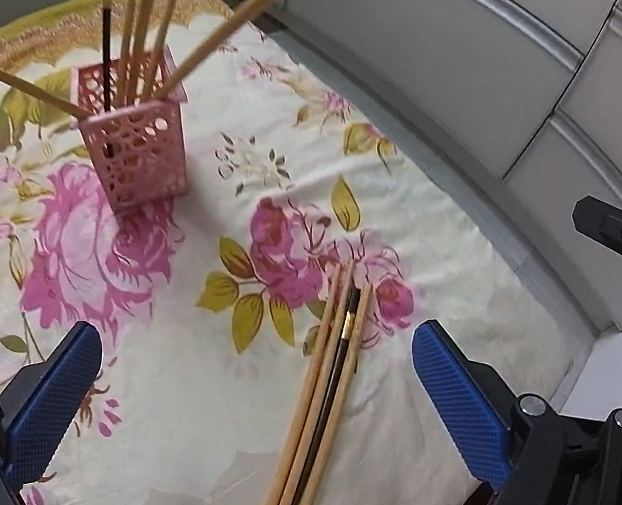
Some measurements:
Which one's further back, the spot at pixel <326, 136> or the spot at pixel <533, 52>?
spot at pixel <533, 52>
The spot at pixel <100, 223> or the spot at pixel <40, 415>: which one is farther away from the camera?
spot at pixel <100, 223>
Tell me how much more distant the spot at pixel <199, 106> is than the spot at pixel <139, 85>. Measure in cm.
10.9
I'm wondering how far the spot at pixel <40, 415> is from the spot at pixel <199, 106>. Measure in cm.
34.7
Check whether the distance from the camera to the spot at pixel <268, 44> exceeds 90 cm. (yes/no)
no
